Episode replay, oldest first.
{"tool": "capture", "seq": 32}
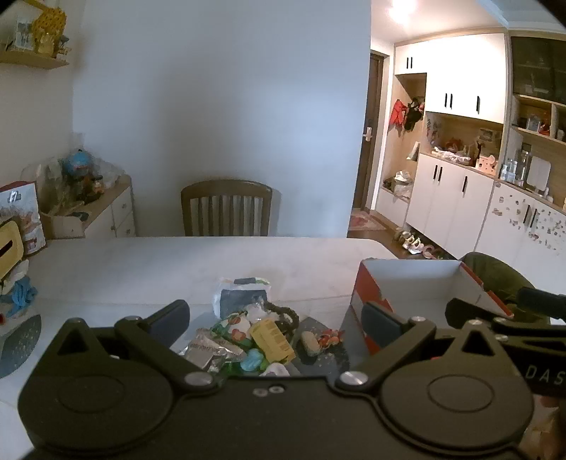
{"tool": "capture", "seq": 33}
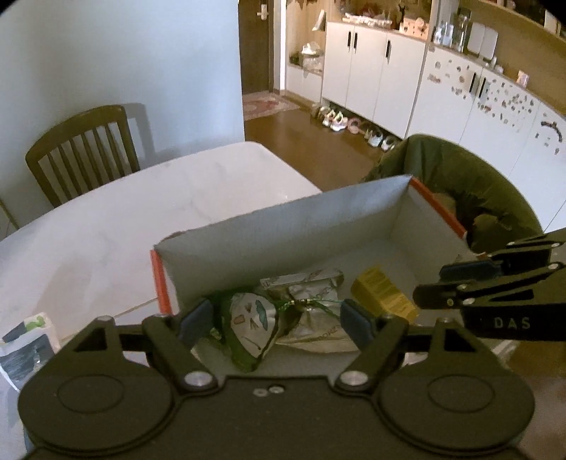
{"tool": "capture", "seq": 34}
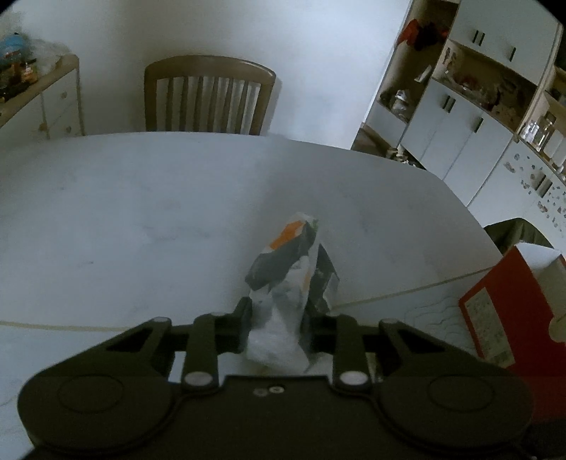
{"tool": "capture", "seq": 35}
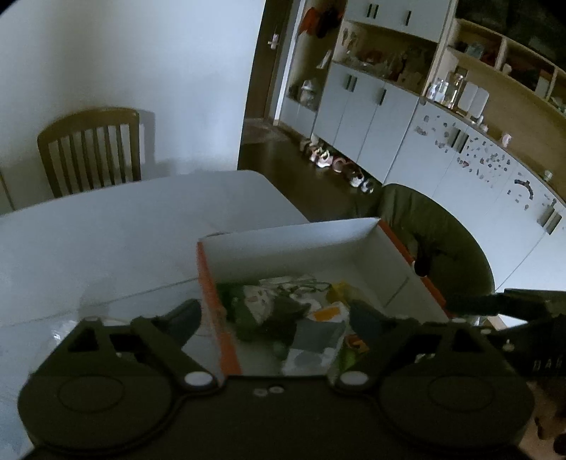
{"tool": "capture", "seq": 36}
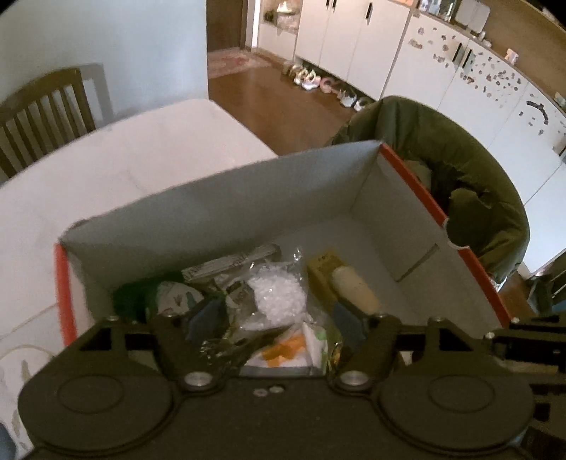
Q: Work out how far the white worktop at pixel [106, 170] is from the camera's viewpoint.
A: around 0.328 m
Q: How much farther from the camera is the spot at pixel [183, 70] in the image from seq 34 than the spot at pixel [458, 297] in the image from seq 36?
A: 0.544 m
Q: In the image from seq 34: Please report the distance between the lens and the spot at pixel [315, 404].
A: around 0.050 m
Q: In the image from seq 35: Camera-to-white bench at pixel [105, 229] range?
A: around 0.391 m
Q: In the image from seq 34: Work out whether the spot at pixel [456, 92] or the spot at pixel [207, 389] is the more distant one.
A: the spot at pixel [456, 92]
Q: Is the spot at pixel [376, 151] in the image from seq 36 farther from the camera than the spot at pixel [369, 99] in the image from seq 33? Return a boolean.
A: false
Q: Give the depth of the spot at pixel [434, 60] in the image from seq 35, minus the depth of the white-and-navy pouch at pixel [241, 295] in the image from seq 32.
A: 0.742 m
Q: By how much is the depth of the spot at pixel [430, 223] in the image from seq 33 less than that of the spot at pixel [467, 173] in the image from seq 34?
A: 1.406 m
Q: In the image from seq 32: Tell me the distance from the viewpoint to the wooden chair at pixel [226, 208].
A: around 1.416 m
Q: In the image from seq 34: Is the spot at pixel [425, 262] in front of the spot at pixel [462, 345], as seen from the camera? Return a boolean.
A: false
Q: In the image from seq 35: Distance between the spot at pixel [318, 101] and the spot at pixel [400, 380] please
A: around 2.779 m
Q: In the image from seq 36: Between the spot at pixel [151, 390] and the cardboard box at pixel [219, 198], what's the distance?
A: around 0.150 m
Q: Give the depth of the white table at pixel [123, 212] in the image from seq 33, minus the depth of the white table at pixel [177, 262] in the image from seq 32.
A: -0.329 m
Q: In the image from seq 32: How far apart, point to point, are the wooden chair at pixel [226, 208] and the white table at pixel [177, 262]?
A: around 0.726 m
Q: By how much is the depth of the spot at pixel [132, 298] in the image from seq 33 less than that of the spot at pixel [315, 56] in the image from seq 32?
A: 0.908 m
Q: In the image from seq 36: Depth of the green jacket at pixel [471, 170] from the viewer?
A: around 0.408 m
